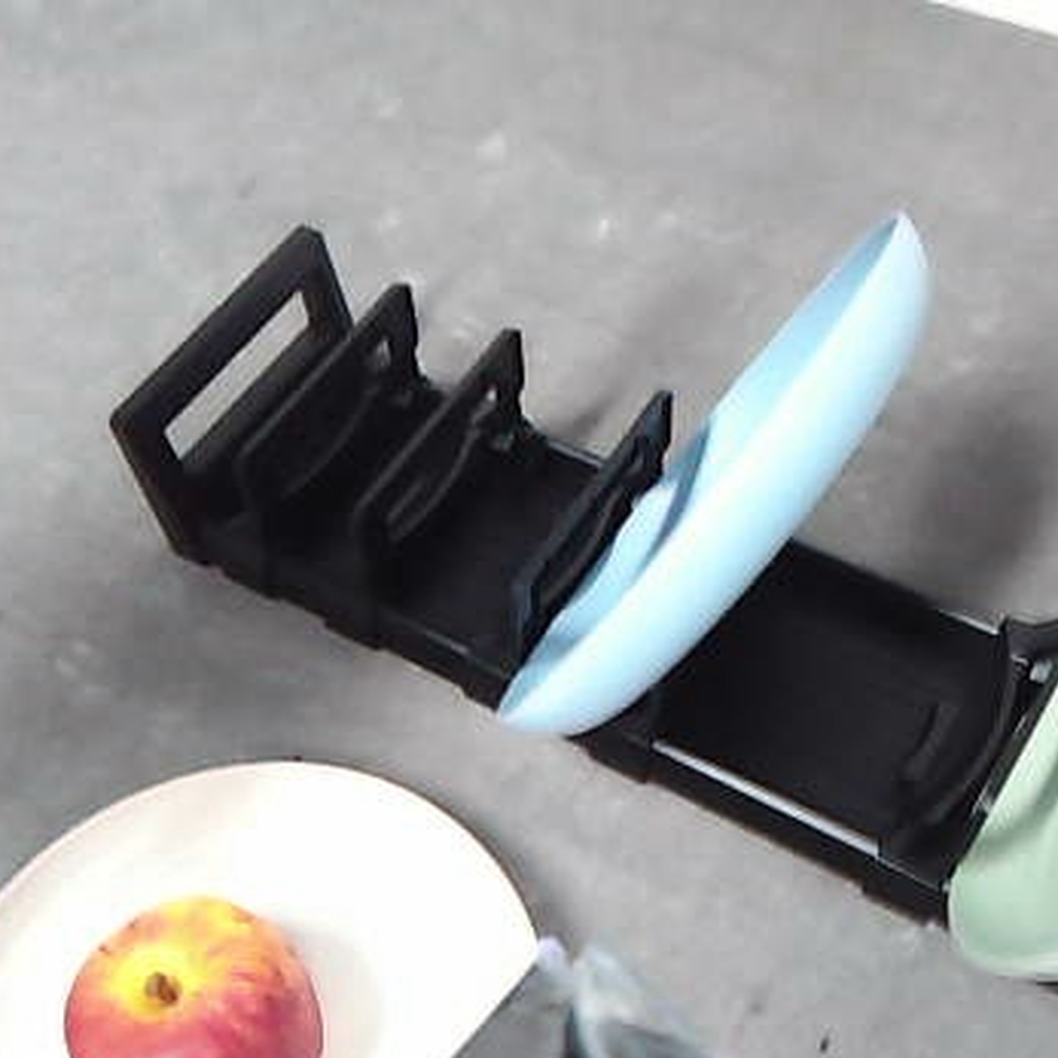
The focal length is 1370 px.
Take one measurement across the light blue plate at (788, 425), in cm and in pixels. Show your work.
True size ≈ 16.9 cm
Opposite edges: (544, 730), (926, 255)
Apparent size = √((926 - 544)² + (730 - 255)²) = 610 px
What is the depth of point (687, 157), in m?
0.673
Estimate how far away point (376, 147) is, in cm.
69.1
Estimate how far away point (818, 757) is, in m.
0.492
